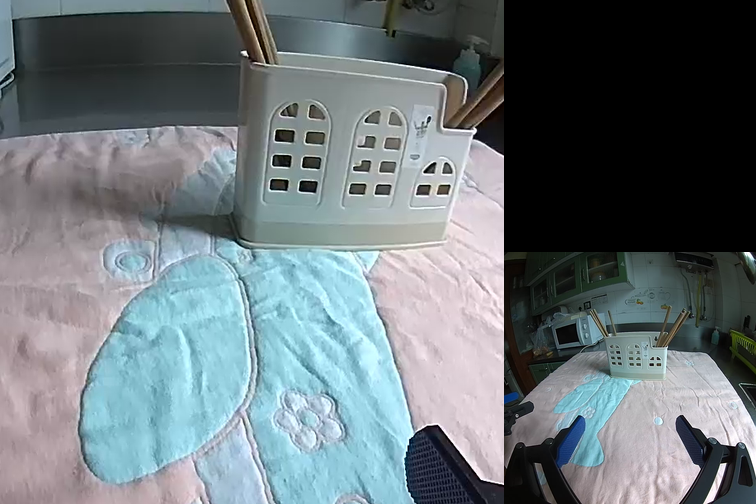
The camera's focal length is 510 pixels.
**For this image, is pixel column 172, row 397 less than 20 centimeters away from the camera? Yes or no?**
no

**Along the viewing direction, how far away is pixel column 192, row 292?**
Relative to the camera, pixel column 192, row 292 sits at a depth of 34.0 centimeters.

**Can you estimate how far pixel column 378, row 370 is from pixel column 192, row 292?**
In the real scene, pixel column 192, row 292 and pixel column 378, row 370 are separated by 13.3 centimeters, point to point.

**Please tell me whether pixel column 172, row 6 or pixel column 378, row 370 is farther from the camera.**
Of pixel column 172, row 6 and pixel column 378, row 370, the one sitting further away is pixel column 172, row 6.

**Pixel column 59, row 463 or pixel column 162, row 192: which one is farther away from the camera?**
Comparing pixel column 162, row 192 and pixel column 59, row 463, the more distant object is pixel column 162, row 192.

